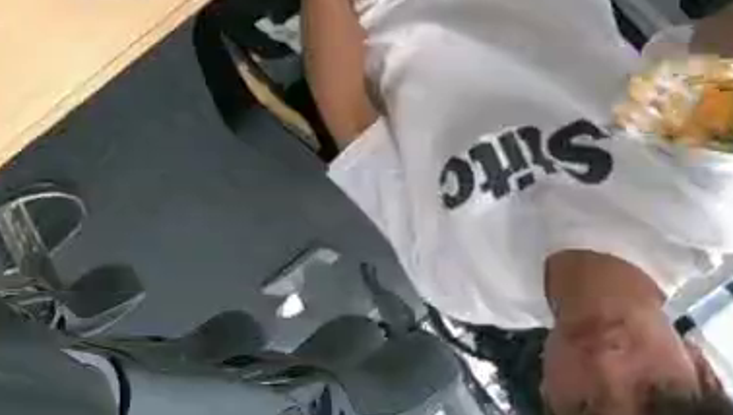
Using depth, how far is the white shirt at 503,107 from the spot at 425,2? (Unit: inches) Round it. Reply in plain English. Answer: About 5 inches apart.
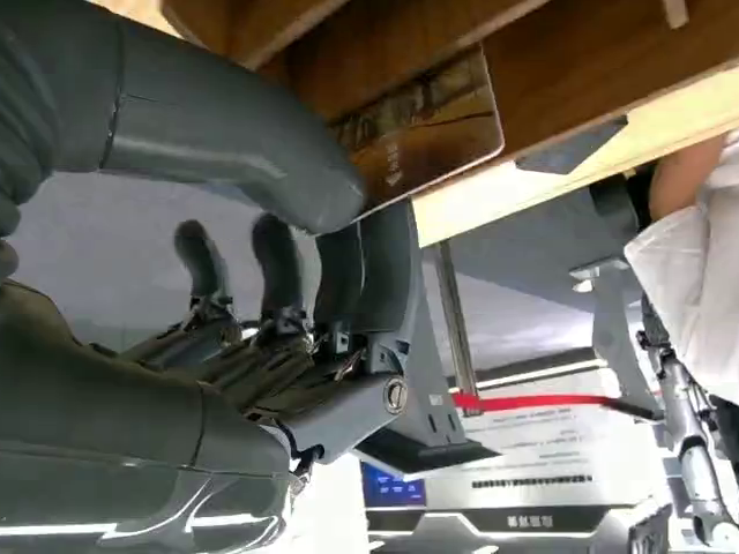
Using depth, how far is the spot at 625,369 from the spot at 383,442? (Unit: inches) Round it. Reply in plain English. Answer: About 99 inches apart.
